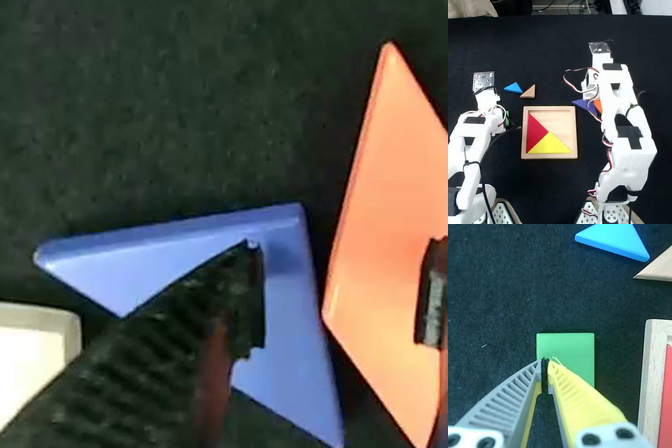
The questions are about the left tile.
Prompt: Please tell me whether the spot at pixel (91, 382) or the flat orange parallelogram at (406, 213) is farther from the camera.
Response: flat orange parallelogram at (406, 213)

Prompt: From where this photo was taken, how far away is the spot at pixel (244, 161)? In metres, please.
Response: 0.13

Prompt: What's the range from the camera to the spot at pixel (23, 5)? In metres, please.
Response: 0.13

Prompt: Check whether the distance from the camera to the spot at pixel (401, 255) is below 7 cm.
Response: no

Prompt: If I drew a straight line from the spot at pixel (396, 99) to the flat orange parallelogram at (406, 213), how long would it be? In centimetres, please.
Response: 2

